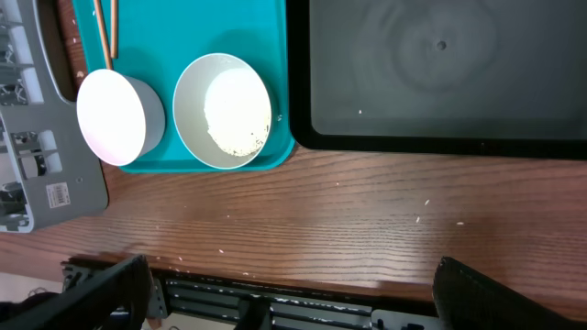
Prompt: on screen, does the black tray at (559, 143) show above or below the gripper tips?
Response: above

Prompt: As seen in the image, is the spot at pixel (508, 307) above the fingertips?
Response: no

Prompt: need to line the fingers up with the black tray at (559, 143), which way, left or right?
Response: right

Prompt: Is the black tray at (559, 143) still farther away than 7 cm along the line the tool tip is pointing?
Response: yes

